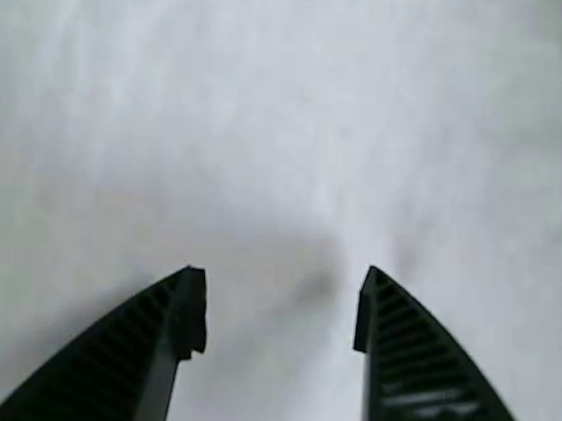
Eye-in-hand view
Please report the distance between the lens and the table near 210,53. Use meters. I'd estimate 0.134 m.
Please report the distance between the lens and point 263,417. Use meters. I'd estimate 0.132 m.
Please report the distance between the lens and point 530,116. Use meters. I'd estimate 0.137 m.
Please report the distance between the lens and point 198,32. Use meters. I'd estimate 0.134 m.
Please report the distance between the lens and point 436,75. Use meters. I'd estimate 0.136 m.
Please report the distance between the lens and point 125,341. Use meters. I'd estimate 0.104 m.
